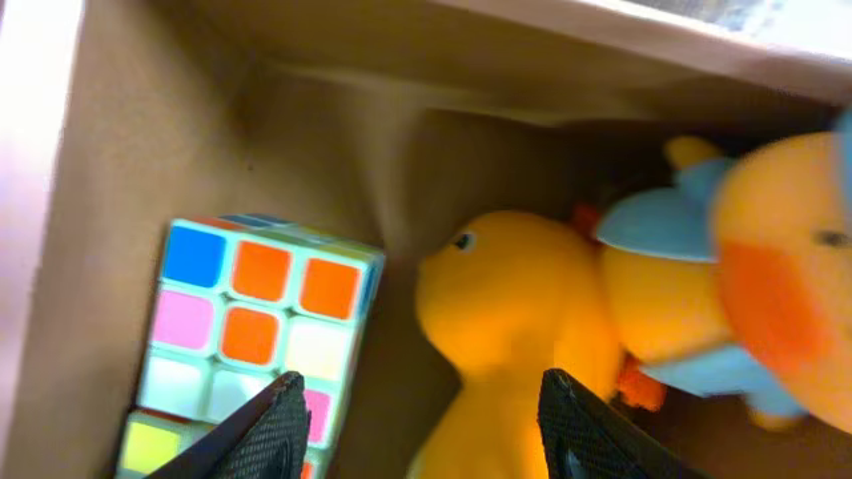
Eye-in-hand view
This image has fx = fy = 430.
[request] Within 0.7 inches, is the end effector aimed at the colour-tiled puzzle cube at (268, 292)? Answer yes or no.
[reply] no
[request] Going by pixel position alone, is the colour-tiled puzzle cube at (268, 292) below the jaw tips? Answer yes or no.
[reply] no
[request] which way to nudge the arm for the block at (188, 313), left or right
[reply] left
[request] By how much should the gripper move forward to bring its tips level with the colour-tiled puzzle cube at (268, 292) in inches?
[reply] 1.2 inches
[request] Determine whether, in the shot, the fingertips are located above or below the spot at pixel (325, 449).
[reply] above
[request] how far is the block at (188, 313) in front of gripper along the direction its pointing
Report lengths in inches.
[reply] 1.1 inches
